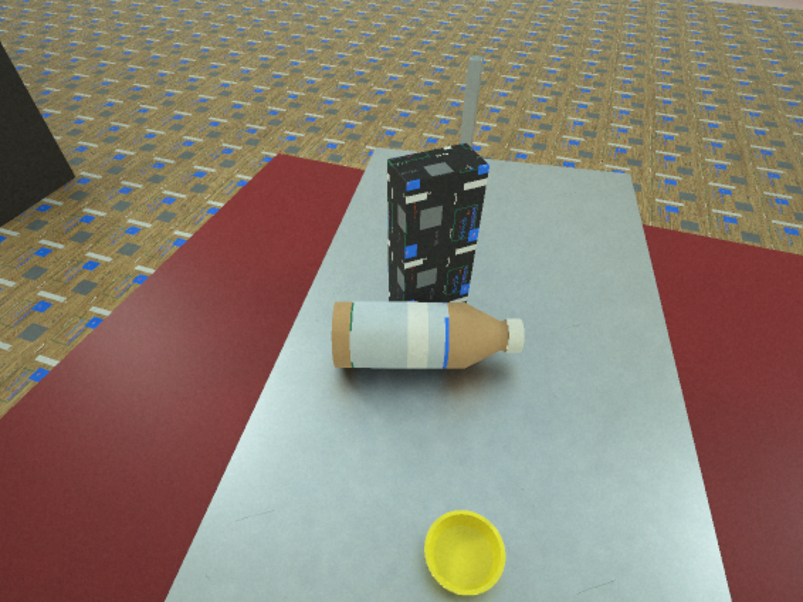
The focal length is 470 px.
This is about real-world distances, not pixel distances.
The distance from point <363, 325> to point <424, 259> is 7.9 cm.
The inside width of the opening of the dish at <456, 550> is 4.8 cm.
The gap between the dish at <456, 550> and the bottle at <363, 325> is 12.1 cm.
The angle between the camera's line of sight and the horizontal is 44°.
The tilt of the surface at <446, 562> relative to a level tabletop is 0°.
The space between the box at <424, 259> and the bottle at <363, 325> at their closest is 0.4 cm.
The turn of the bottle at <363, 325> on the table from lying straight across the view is 0°.
